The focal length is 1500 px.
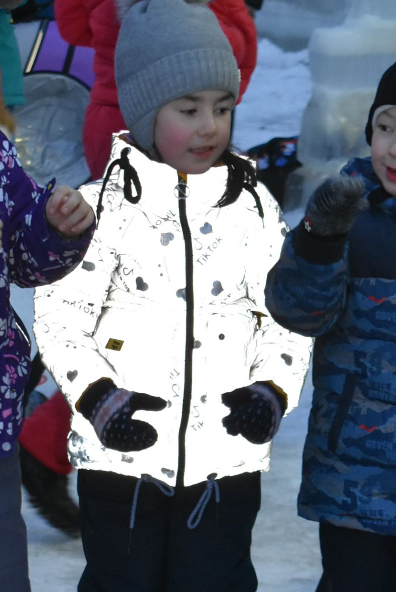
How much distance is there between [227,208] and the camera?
2724mm

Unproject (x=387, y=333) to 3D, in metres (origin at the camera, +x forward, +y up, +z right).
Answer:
(2.64, -0.07, 0.33)

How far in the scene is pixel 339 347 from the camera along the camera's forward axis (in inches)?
106

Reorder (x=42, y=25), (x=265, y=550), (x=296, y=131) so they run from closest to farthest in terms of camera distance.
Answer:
1. (x=265, y=550)
2. (x=42, y=25)
3. (x=296, y=131)

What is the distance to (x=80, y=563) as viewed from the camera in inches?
152

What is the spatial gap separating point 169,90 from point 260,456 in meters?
0.68

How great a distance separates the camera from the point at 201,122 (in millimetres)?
2692

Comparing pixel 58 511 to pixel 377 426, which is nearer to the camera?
pixel 377 426

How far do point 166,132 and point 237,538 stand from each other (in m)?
0.75

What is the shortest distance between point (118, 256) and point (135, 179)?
14cm

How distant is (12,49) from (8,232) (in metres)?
3.00

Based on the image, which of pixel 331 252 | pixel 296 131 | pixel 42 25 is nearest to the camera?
pixel 331 252

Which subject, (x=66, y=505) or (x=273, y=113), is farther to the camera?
(x=273, y=113)

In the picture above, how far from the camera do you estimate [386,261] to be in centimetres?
264

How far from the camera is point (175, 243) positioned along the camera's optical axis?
2.68 metres

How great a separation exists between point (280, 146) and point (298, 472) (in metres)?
2.95

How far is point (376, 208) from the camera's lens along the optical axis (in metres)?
2.69

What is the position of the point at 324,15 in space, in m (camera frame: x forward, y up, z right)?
(9.25, 1.70, 0.77)

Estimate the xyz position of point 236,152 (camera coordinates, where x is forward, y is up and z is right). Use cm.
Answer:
(289, 27, 7)

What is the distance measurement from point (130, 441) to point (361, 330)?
468 mm

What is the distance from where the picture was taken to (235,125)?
8948 mm

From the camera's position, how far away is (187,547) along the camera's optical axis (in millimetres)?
2697

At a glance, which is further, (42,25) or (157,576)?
(42,25)
